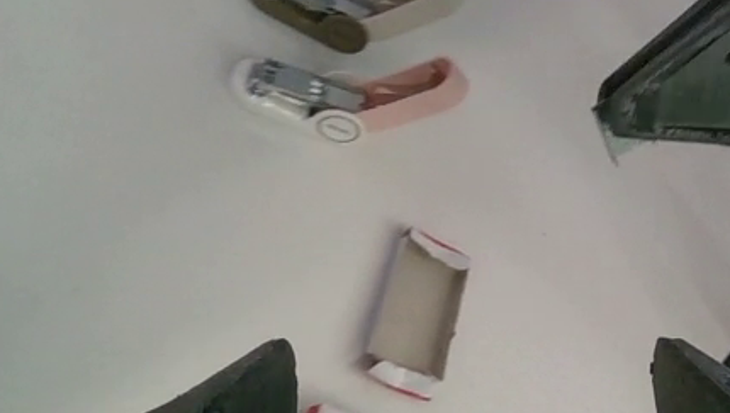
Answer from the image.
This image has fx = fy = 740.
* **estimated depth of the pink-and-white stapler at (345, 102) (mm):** 371
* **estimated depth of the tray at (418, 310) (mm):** 362
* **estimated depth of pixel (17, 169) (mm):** 313
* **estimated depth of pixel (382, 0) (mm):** 400
